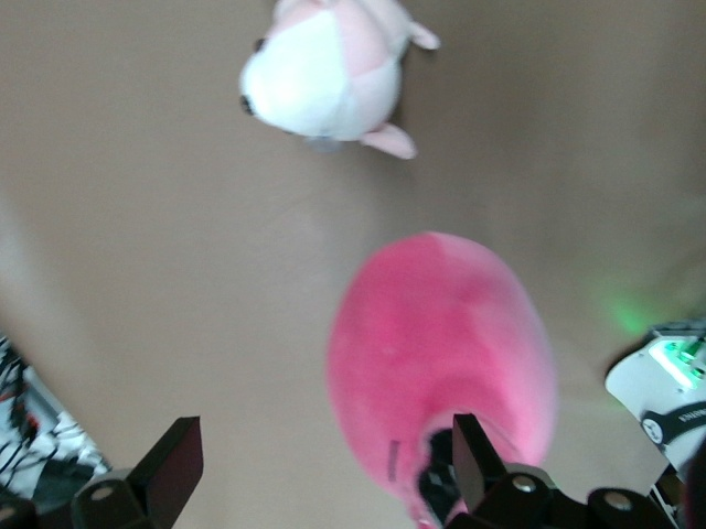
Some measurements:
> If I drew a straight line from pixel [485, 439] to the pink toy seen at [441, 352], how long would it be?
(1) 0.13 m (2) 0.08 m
2
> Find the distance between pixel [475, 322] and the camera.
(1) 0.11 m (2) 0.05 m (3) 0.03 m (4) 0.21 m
4
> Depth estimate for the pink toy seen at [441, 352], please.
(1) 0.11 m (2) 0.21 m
2
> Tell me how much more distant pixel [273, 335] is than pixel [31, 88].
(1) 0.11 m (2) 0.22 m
2
